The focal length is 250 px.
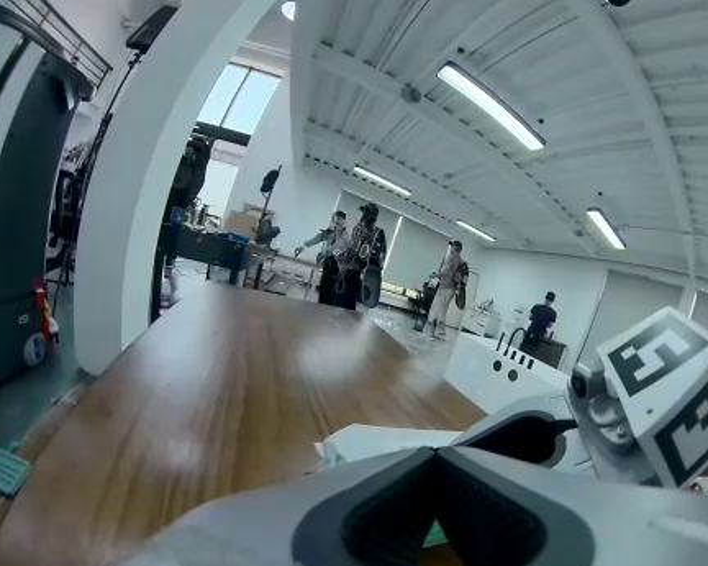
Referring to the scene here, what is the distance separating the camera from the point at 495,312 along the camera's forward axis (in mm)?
4552

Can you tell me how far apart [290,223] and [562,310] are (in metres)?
5.929

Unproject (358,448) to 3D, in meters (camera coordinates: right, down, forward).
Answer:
(-0.003, 0.147, 0.196)

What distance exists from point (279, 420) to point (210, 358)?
17.2 cm

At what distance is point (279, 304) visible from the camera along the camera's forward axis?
817mm

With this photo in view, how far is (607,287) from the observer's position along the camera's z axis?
9.673ft

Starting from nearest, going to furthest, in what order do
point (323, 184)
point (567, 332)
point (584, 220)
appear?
point (584, 220) < point (567, 332) < point (323, 184)

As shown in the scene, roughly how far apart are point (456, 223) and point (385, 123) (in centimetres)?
245.2

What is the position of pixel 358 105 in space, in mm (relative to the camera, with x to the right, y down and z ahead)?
(-63, -2384, 3117)

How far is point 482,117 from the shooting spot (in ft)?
7.291

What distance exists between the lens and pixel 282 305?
2.643 feet

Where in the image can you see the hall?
(356, 258)

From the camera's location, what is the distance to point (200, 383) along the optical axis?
0.303 meters

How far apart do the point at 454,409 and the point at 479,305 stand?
4979 mm

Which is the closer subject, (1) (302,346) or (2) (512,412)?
(2) (512,412)

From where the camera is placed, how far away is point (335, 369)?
447mm

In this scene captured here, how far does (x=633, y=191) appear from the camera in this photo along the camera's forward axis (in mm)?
1641

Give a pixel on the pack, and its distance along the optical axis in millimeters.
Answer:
[374, 448], 195 millimeters

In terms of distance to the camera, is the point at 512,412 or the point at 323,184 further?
the point at 323,184
